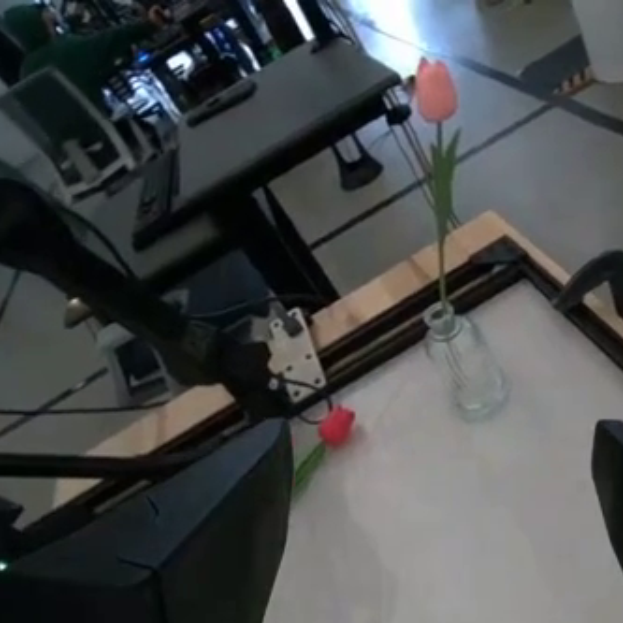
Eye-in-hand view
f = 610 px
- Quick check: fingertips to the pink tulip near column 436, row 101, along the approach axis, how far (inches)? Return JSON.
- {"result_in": 16.2}
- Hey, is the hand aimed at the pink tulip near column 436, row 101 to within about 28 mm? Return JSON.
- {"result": false}
